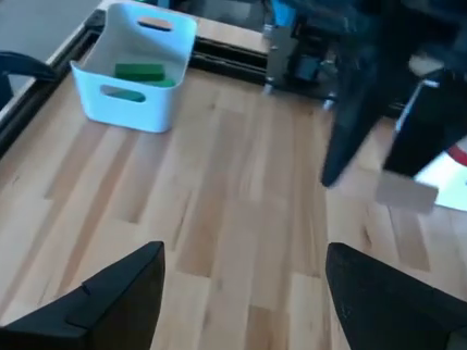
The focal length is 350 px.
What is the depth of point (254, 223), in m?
0.432
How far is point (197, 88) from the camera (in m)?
0.580
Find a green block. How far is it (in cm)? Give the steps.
Position in the image: (136, 72)
Endpoints: (114, 72), (163, 72)
Apparent span = 163 − 114 = 49 px
True span ≈ 7.5 cm
Distance from the camera = focal length × true span / apparent span = 350 × 7.5 / 49 = 53.6 cm
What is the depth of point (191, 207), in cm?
43.0
